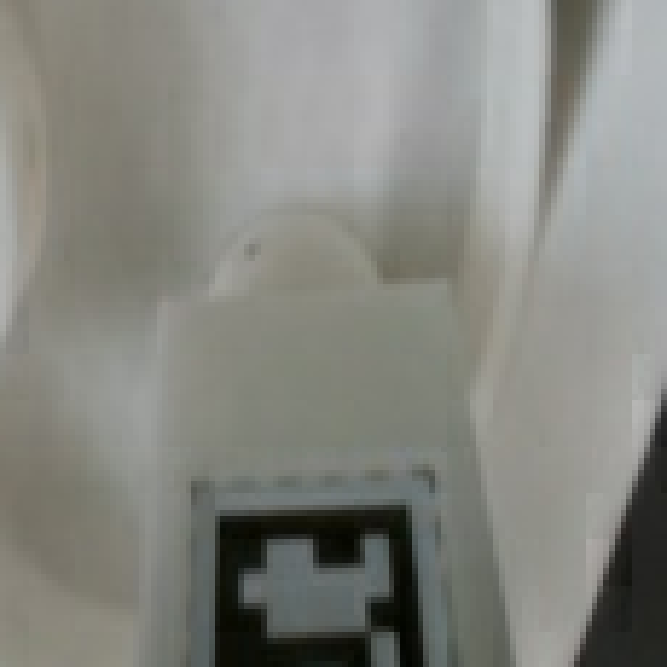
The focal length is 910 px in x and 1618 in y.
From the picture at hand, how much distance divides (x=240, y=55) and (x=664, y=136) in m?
0.06

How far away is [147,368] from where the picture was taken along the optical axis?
14.7cm

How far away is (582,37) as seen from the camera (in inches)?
4.78

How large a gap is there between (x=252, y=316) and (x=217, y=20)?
0.05 m

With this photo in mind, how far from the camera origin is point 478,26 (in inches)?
5.49

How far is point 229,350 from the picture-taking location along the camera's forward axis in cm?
9.6

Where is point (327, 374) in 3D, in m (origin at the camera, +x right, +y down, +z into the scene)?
(-0.001, 0.002, 0.094)

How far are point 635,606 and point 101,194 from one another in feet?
0.33

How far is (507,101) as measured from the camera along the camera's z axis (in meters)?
0.13

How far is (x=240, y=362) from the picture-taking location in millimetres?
95

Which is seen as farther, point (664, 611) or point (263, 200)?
point (664, 611)

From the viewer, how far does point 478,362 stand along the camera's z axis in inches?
5.01

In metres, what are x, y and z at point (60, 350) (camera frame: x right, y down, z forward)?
(-0.044, 0.002, 0.145)

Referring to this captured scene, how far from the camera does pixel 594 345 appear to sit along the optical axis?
126 millimetres

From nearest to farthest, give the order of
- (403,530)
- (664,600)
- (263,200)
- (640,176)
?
(403,530) < (640,176) < (263,200) < (664,600)

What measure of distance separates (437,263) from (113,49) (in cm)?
5.3

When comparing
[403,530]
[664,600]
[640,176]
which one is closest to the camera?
[403,530]

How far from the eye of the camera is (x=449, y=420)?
91 mm

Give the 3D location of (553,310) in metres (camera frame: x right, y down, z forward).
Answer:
(0.029, -0.002, 0.125)

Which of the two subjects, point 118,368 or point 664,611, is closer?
point 118,368

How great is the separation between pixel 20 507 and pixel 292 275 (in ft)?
0.17

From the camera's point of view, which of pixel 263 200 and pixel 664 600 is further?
pixel 664 600
